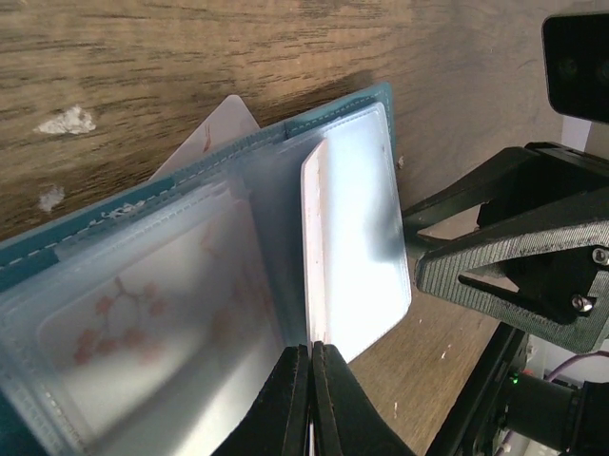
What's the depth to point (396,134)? 17.4 cm
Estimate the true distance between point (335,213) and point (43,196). 7.7 cm
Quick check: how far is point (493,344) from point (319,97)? 39.2 cm
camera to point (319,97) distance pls 13.0 cm
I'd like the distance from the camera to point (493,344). 41.6 cm
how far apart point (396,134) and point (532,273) 9.1 cm
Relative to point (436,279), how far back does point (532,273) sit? 3.2 cm
